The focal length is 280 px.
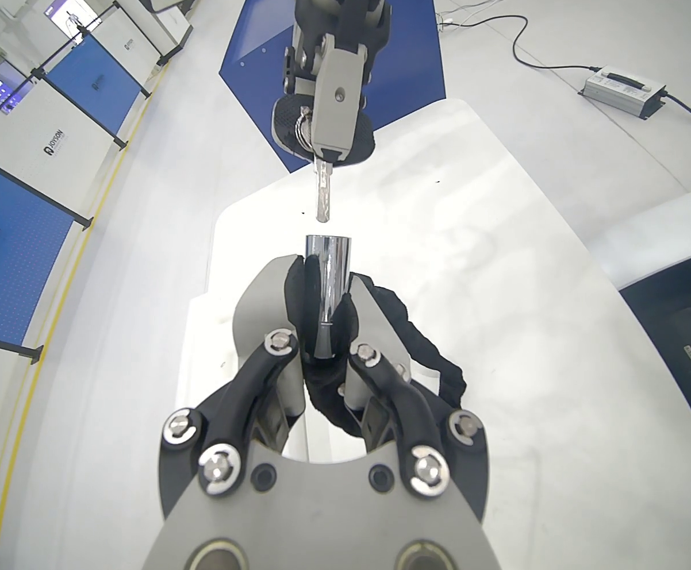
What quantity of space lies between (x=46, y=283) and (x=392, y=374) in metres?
3.46

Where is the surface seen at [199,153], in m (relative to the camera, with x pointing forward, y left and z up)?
(2.316, 1.296, 1.168)

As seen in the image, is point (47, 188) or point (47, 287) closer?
point (47, 287)

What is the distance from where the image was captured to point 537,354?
30.3 centimetres

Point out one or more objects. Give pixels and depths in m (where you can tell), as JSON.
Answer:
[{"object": "lock", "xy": [325, 274], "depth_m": 0.107}, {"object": "key", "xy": [322, 199]}]

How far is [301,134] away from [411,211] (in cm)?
33.7

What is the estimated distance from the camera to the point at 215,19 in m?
4.70

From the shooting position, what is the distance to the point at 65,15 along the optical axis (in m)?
3.10

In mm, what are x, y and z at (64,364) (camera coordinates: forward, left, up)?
(1753, 2032, -575)

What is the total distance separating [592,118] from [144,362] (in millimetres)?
2391

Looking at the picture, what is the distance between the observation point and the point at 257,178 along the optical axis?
176.9 centimetres

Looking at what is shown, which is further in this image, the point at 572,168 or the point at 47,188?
the point at 47,188

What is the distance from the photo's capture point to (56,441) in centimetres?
143.4

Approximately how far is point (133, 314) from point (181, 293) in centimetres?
45.2

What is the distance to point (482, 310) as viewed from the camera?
34.5cm

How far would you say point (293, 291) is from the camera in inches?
4.13

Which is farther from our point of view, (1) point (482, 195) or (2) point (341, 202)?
(2) point (341, 202)

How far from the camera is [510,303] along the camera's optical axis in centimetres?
33.6
